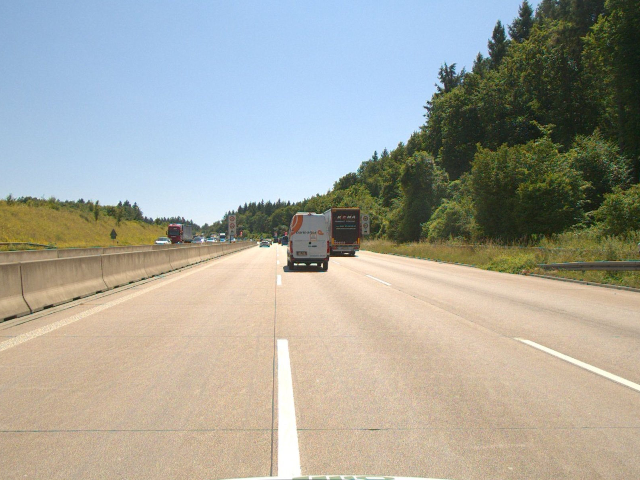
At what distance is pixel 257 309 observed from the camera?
45.4 feet

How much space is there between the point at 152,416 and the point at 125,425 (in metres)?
0.29

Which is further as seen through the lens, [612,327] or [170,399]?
[612,327]

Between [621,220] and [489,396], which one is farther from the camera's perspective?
[621,220]

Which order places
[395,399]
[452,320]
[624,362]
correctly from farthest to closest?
[452,320] → [624,362] → [395,399]

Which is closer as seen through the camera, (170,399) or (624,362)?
(170,399)

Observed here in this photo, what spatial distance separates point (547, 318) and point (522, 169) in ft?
95.6

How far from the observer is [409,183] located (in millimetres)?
74108

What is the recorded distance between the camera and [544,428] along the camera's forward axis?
5315 millimetres

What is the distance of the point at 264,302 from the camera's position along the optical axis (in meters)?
15.5

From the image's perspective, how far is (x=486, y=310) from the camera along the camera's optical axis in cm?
1391

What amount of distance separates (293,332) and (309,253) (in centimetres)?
1890

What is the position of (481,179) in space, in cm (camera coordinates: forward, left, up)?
(4437, -1108, 395)

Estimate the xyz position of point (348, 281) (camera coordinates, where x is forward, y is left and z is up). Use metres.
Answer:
(22.74, -0.99, -1.41)

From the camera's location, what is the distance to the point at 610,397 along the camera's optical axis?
6271 millimetres

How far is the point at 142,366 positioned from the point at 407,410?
336 centimetres

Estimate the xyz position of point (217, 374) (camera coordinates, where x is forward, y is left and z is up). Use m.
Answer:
(7.18, 1.14, -1.43)

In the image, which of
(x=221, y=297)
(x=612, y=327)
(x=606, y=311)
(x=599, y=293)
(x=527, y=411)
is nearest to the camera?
(x=527, y=411)

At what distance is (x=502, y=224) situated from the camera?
44.4 meters

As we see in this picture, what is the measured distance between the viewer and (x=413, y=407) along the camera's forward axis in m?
5.95

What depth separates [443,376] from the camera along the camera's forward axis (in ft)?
23.6

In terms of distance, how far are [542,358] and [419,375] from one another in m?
2.03

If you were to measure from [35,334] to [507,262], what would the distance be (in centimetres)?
2553
